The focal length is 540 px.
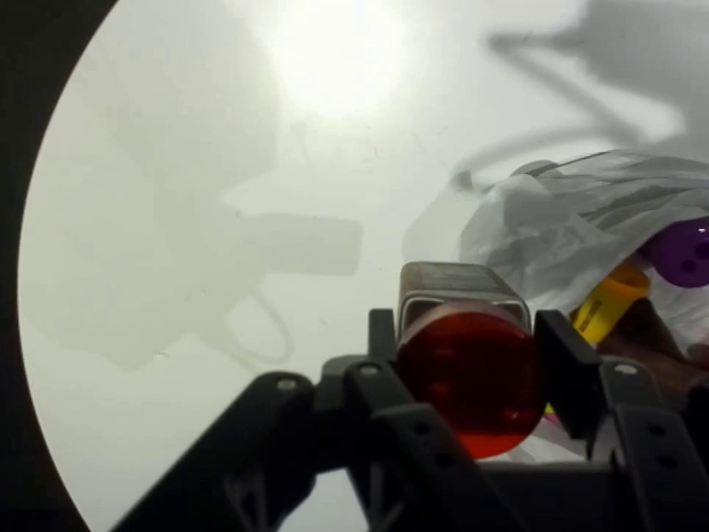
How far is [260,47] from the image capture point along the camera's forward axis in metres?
0.400

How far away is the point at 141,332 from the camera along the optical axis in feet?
1.691

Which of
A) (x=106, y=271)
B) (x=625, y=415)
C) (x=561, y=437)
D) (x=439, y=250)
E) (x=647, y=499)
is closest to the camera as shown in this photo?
(x=647, y=499)

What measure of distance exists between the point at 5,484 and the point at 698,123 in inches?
81.67

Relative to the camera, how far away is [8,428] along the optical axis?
1.656 metres

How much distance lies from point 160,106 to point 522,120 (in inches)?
10.90

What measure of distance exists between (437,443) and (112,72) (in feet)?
1.418

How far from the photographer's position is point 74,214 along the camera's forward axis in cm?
48.1

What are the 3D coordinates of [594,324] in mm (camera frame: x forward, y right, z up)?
(384, 172, -42)

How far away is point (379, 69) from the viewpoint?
38.9 cm

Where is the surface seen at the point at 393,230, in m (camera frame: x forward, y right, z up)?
(0.430, 0.031, 0.028)

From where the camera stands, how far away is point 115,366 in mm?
538

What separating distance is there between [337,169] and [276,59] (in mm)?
91

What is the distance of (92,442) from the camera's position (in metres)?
0.583

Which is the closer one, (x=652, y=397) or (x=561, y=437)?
(x=652, y=397)

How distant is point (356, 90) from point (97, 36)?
0.203 metres

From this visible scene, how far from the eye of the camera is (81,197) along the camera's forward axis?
0.474 m

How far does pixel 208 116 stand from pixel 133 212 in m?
0.112

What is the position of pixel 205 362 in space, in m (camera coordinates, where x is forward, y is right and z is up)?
(0.514, -0.140, -0.091)

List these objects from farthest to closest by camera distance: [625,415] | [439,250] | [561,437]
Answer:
[439,250] → [561,437] → [625,415]

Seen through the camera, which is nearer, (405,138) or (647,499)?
(647,499)

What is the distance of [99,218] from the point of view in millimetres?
478

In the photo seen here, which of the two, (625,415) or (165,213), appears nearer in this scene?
(625,415)
